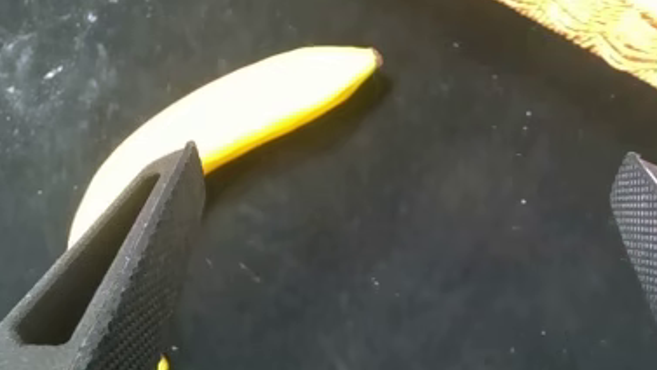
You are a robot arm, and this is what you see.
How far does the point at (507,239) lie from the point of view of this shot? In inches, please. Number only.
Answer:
9.8
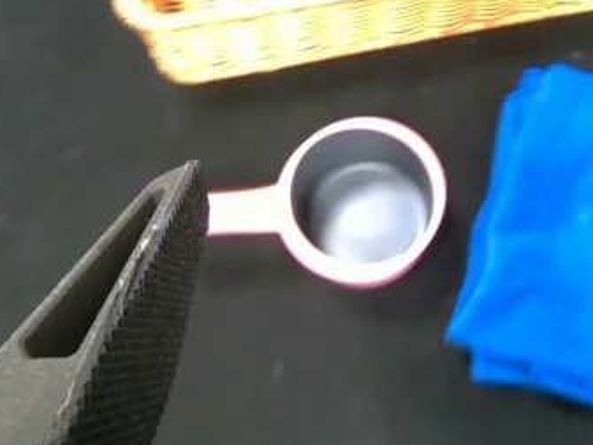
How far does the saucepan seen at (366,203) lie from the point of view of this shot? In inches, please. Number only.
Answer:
14.0
